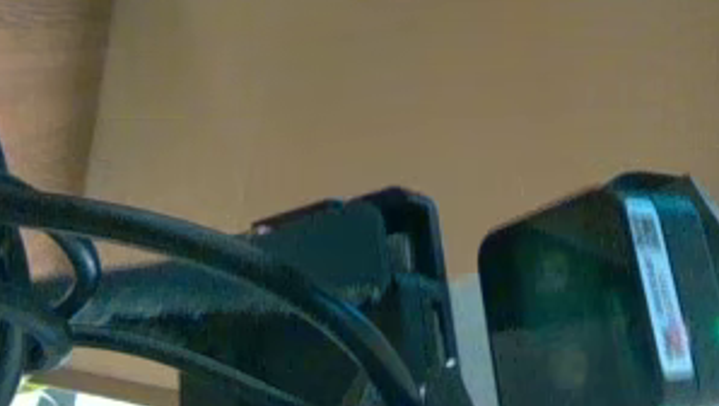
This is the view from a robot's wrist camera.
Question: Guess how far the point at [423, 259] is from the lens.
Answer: 19 centimeters

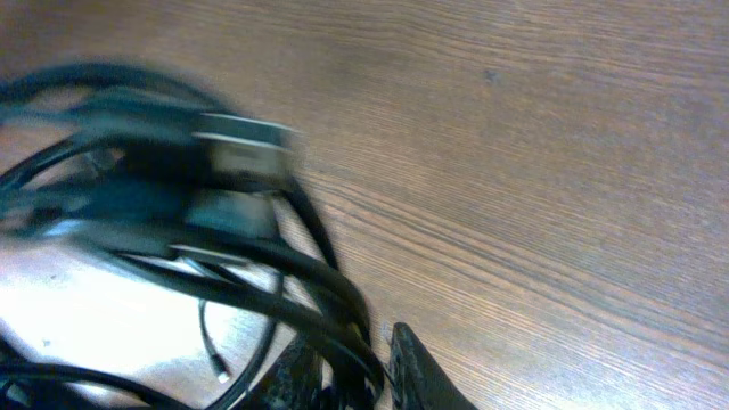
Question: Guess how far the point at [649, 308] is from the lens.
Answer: 25 centimeters

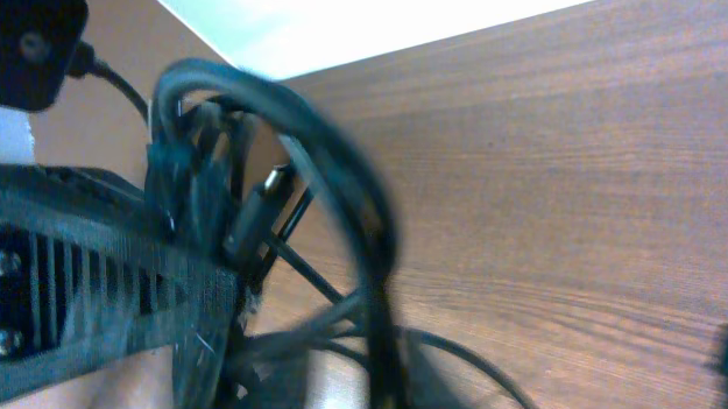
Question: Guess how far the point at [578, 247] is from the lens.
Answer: 35 centimeters

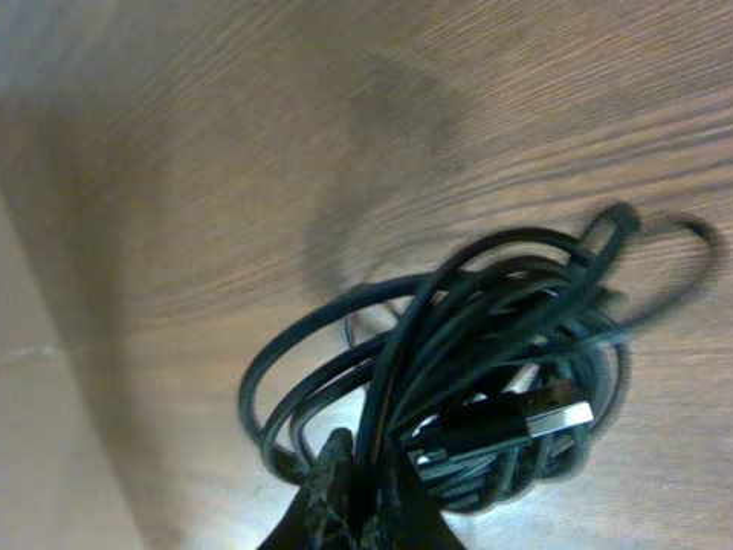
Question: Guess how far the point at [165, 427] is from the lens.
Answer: 62 centimeters

